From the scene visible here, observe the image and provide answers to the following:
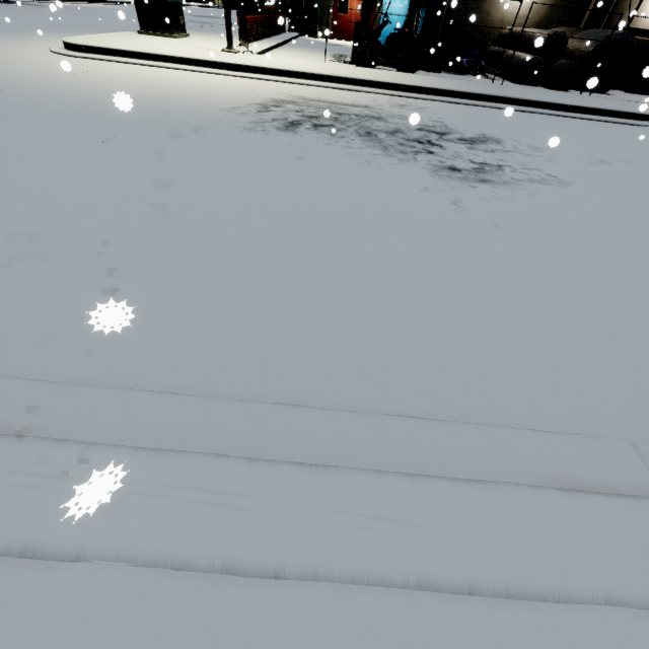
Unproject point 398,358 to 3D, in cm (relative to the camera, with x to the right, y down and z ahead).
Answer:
(49, 23, 215)

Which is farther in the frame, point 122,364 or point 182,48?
point 182,48

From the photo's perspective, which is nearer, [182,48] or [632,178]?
[632,178]

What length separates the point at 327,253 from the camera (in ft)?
9.82

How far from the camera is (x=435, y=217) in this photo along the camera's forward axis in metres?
3.74

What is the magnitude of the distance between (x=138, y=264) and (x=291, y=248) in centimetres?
127

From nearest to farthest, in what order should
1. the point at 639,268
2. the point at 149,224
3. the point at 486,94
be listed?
the point at 149,224 < the point at 639,268 < the point at 486,94

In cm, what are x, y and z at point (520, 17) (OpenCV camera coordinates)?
(1001, -1564, 1655)

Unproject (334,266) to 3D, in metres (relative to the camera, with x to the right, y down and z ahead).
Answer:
(0.08, -0.51, 2.85)

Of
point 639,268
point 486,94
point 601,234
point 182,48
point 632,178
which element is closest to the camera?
point 639,268

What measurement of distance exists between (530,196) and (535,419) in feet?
12.8

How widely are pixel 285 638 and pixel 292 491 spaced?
1.30 ft

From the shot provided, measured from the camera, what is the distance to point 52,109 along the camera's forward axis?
5445 millimetres

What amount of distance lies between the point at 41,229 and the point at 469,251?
12.9ft

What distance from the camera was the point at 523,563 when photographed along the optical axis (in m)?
1.12

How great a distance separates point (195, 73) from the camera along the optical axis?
911cm

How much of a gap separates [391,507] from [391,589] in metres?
0.24

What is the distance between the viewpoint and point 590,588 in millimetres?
1089

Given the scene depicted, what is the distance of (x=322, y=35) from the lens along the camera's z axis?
2344cm

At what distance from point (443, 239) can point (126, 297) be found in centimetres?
294

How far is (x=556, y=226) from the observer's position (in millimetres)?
3895

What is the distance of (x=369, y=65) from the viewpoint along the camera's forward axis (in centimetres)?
1241

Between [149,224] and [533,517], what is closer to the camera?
[533,517]
